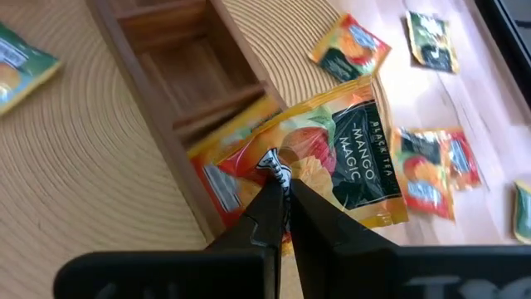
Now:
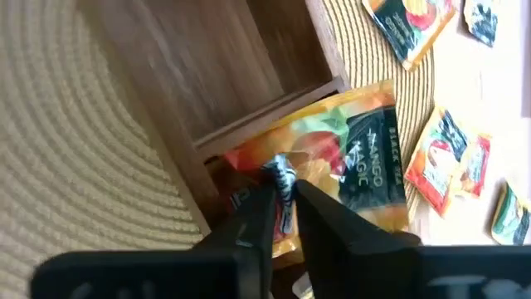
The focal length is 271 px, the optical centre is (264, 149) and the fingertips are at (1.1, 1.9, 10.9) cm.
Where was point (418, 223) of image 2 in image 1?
[416, 225]
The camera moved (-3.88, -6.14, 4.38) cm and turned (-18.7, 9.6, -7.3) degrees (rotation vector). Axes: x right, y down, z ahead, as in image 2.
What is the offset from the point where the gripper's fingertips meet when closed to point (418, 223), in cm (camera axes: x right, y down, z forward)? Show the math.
Match in image 1: (416, 225)
Lens distortion: small
Corrected for the turn = (416, 225) rotated by (18.7, -9.6, 7.3) degrees = (352, 146)
Shift in y = 146 - 223 = -77 px
Pixels from centre = 146 - 149 = -3 px
Depth = (focal length * move down - pixels from centre * move ahead) / shift = (271 * (-6.14) - (-3) * 4.38) / (-77) = (-1663.94 - (-13.14)) / (-77) = -1650.8 / (-77) = 21.4 cm
Right of the camera: about 12.3 cm
Down from the camera: about 5.9 cm
From the fingertips = (right, down, depth) - fingertips = (12.3, 5.9, 21.4) - (1.1, 1.9, 10.9) = (11.2, 4.0, 10.5) cm
Is that point where the fingertips would close? no
